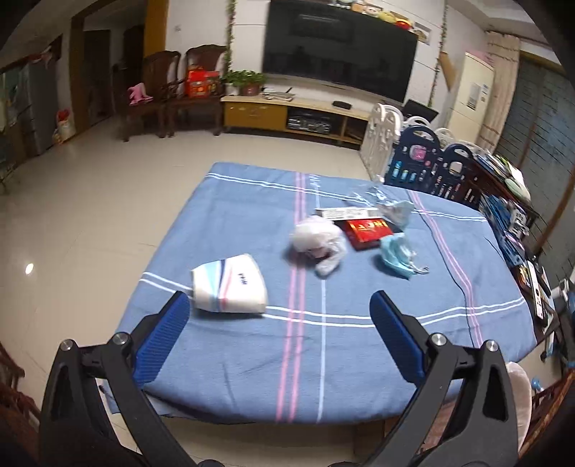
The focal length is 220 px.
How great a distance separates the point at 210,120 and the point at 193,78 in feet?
2.112

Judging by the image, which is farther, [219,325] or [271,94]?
[271,94]

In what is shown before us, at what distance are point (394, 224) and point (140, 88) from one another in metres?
2.873

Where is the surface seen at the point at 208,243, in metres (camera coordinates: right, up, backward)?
(-0.114, -0.020, -0.345)

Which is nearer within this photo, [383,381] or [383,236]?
[383,381]

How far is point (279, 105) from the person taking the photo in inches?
71.38

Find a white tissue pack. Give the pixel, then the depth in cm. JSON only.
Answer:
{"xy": [229, 286], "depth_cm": 25.0}

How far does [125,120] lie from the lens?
186.0 centimetres

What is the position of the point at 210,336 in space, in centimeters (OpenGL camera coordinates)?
(-8.2, -12.5, -23.3)

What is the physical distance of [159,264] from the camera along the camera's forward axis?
0.300 meters

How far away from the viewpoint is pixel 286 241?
369 millimetres

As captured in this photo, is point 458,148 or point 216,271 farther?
point 458,148

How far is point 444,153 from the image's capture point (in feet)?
3.742

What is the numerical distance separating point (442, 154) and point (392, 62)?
142.3 cm

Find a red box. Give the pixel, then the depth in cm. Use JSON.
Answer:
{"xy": [366, 232], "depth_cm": 37.7}

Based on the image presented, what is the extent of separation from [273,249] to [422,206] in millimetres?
448

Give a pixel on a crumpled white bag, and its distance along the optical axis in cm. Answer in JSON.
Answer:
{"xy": [316, 239], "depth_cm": 31.0}

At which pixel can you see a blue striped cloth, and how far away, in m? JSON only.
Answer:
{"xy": [251, 352], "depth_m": 0.225}

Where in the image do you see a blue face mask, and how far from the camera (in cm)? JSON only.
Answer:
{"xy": [397, 255], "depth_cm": 33.3}

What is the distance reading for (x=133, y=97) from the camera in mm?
1730

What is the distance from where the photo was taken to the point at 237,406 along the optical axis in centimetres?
17.5

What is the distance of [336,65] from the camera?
180.4cm
